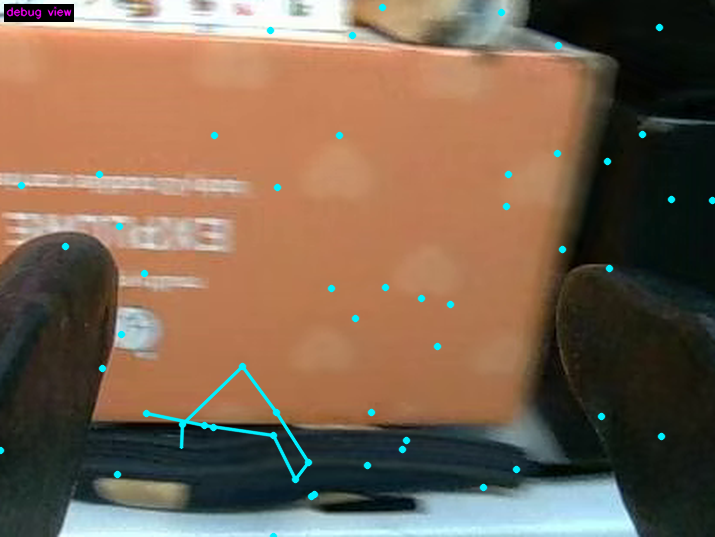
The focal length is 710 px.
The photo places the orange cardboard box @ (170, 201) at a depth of 20.3 cm.
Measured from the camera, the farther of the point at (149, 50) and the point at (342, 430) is the point at (342, 430).
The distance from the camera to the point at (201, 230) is 20.8 cm.
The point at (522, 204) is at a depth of 21.5 cm.
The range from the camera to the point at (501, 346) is 23.7 cm.
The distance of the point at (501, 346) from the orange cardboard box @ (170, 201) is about 11.6 cm.
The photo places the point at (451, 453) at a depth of 24.6 cm.
